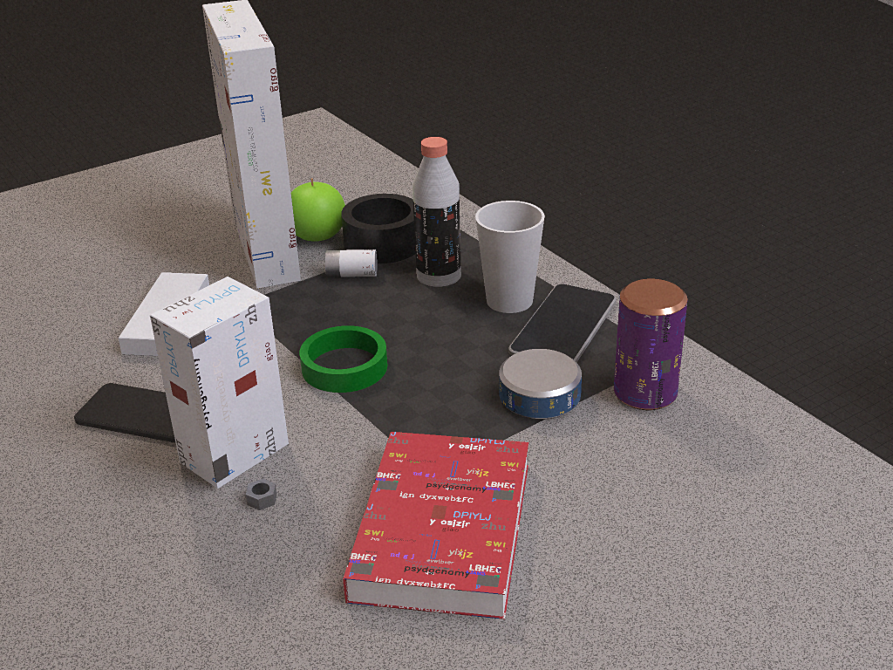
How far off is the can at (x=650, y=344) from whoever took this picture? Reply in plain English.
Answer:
Looking through the camera, the can at (x=650, y=344) is about 1.10 metres away.
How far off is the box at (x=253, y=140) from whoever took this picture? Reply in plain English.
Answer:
Looking through the camera, the box at (x=253, y=140) is about 1.28 metres away.
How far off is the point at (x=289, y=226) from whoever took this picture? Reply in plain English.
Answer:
Looking through the camera, the point at (x=289, y=226) is about 1.35 metres away.
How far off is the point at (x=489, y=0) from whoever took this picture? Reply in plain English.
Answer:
Looking through the camera, the point at (x=489, y=0) is about 4.55 metres away.
